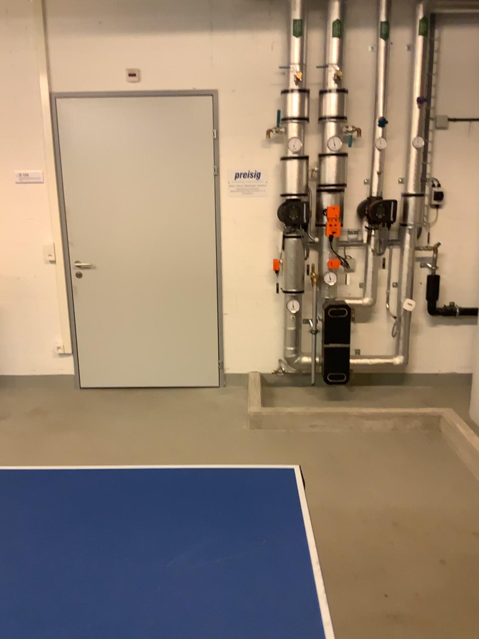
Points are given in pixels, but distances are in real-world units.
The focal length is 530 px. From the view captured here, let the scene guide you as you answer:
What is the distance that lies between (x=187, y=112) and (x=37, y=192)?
126 centimetres

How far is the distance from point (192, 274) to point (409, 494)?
2.21 metres

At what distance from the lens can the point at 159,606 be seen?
39.6 inches

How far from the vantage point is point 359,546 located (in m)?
2.30

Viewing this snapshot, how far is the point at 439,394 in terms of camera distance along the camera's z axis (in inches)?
156

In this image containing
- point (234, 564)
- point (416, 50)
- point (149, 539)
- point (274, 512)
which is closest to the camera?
point (234, 564)

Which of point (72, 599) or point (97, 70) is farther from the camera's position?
point (97, 70)

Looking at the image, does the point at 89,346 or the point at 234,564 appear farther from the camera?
the point at 89,346

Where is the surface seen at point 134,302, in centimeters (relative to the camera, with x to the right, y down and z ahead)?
(-81, -8, 413)

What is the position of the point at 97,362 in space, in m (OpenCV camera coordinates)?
(-1.13, 0.40, 4.25)

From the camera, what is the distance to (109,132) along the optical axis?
385 cm

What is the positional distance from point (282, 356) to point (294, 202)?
1.25 m

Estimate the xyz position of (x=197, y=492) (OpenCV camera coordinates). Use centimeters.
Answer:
(-11, 47, 138)

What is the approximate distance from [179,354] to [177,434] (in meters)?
0.92

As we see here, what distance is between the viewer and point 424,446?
10.5 ft

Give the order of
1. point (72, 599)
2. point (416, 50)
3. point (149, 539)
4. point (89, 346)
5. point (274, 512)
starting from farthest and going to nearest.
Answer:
point (89, 346) → point (416, 50) → point (274, 512) → point (149, 539) → point (72, 599)

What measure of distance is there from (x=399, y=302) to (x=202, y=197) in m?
1.69

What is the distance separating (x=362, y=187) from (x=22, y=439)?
293 cm

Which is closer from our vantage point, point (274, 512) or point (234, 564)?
point (234, 564)

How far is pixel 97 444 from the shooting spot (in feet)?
10.8

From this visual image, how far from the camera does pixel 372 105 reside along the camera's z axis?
3.80m

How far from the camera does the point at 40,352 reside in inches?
168

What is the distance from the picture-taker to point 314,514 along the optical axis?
8.32ft
